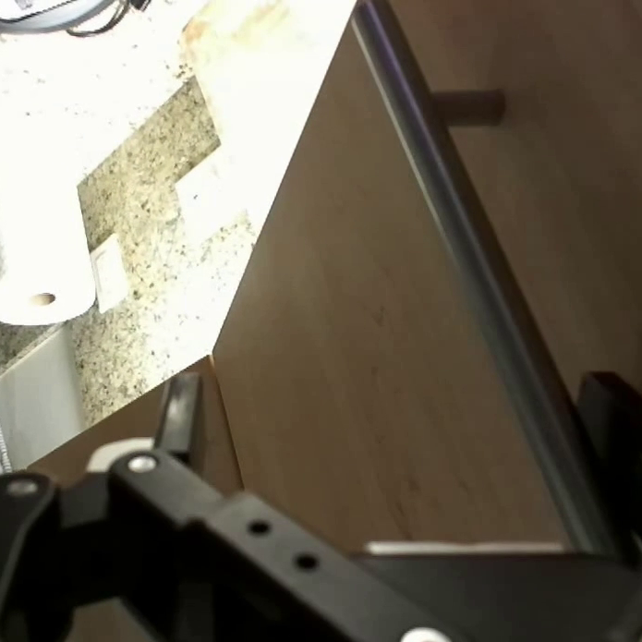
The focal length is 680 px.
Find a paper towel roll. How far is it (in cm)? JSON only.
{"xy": [36, 264], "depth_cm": 96.8}
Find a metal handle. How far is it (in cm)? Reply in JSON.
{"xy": [553, 437], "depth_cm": 14.0}
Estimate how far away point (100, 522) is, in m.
0.112
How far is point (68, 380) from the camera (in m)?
1.196
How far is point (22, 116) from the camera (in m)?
1.048
